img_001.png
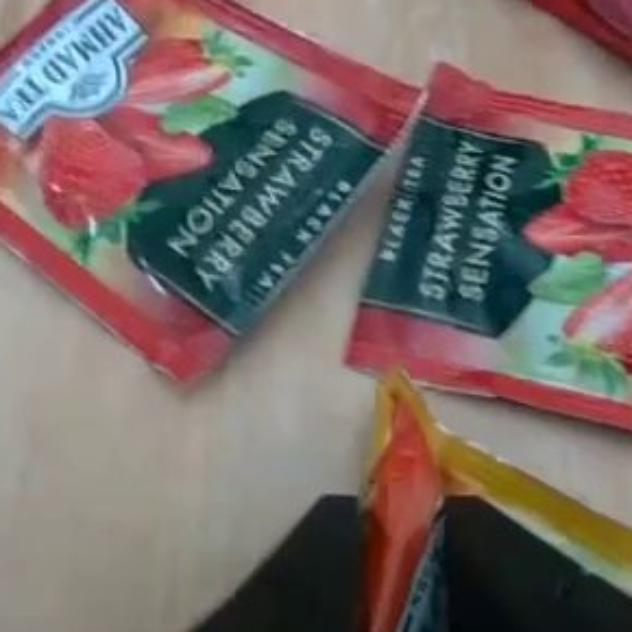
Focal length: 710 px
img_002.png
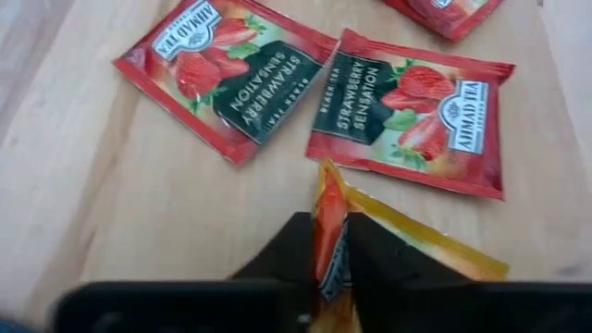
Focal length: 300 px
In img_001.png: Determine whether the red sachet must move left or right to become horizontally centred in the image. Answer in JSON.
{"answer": "left"}
